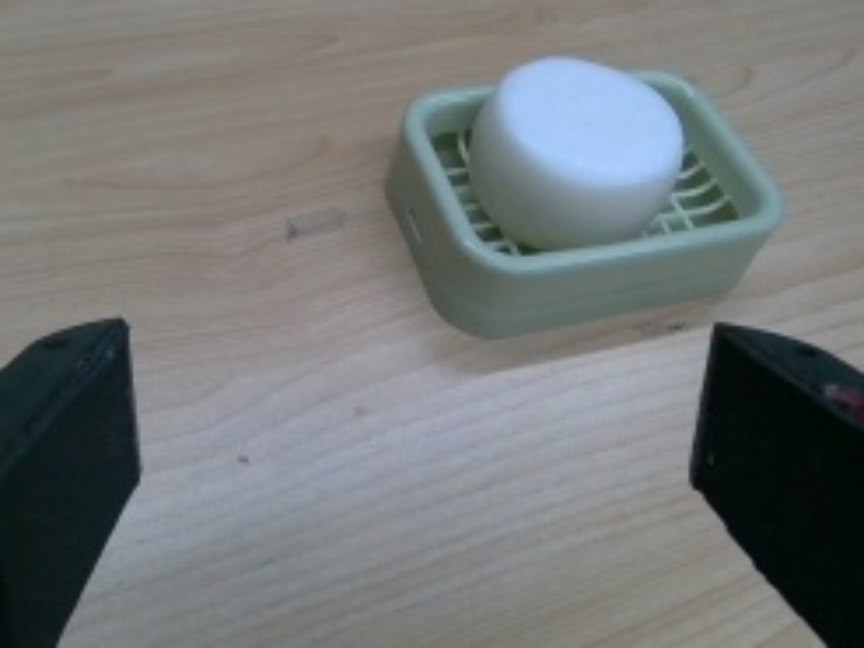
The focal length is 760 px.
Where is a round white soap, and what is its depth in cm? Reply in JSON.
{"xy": [575, 131], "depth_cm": 23.5}
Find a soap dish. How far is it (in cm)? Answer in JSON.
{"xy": [508, 288], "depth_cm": 23.4}
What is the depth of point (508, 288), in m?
0.234
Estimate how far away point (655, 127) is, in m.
0.239
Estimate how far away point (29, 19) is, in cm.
31.6
